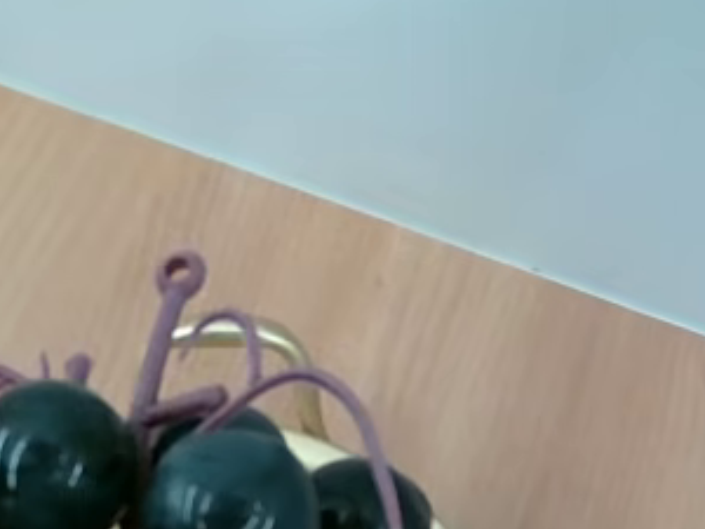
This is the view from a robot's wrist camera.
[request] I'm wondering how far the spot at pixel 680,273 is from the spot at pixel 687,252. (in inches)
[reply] approx. 0.5 inches
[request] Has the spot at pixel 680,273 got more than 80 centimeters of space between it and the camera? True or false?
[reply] false
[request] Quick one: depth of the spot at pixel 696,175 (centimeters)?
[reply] approx. 29.7 centimeters
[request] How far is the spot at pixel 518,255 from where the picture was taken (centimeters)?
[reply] approx. 36.9 centimeters
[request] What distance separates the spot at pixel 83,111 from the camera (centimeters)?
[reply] approx. 39.4 centimeters
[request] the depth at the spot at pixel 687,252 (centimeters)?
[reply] approx. 33.1 centimeters
